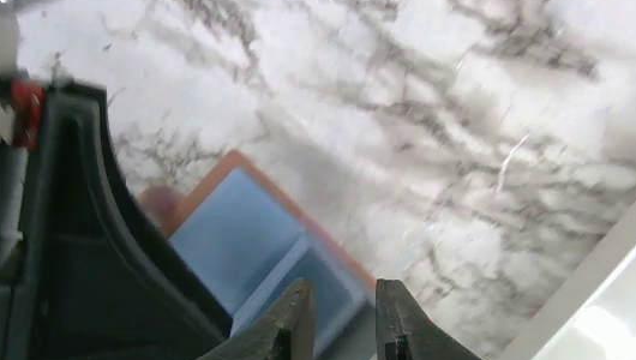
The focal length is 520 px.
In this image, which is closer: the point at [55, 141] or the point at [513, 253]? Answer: point at [55, 141]
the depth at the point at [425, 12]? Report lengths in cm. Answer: 31.4
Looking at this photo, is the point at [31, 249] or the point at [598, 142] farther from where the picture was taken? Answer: point at [598, 142]
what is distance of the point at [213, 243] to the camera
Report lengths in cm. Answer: 31.4
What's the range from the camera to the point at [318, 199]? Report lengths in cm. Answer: 30.6
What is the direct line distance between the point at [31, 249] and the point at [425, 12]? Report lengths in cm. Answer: 24.7
